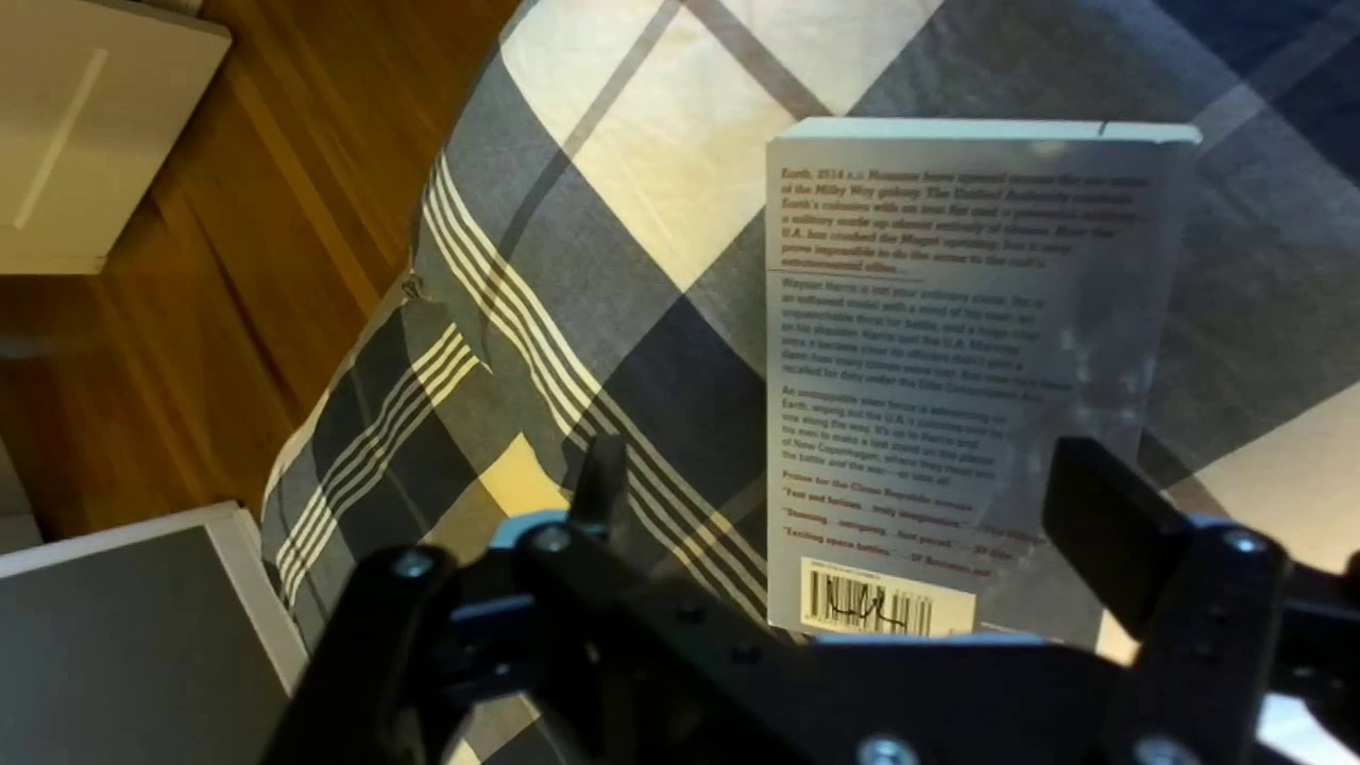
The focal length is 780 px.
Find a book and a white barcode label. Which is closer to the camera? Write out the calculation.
Book: pixel (974, 235), depth ≈ 21.0 cm
White barcode label: pixel (856, 601), depth ≈ 26.8 cm
Depths: 21.0 < 26.8
Answer: book
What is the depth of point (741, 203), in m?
0.272
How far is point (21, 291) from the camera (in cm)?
245.3
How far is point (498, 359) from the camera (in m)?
0.387
